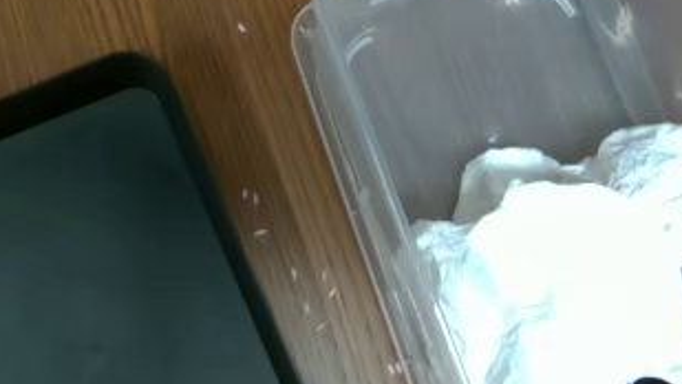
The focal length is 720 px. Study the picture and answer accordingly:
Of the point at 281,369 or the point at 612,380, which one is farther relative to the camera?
the point at 281,369

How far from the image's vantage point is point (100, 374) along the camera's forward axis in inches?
14.80

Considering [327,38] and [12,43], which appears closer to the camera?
[327,38]

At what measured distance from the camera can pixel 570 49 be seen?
430 millimetres

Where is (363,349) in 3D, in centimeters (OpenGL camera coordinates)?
(1.1, -8.6, -40.1)

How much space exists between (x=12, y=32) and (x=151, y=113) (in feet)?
0.299

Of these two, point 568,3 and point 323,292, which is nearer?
point 323,292

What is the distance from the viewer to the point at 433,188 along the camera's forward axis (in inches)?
16.17

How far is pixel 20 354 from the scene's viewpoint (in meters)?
0.370

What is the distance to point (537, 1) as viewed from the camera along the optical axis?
1.404ft

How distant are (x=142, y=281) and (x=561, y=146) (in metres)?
0.249

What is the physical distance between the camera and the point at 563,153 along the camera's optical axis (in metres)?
0.424

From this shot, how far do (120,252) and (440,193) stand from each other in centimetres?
18.0

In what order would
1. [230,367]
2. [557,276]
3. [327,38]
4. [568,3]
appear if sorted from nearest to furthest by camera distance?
[327,38] → [557,276] → [230,367] → [568,3]

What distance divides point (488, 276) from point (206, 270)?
5.82 inches

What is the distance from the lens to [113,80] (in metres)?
0.384

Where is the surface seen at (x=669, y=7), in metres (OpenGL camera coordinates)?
(0.165, 0.094, -0.372)

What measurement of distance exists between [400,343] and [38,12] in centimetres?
27.4

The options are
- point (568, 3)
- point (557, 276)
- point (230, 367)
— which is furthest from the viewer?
point (568, 3)

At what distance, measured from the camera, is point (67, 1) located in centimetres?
38.9

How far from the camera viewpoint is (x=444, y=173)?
0.412m

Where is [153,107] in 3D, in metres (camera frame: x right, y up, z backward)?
(-0.105, 0.047, -0.390)

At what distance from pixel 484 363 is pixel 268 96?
0.182m
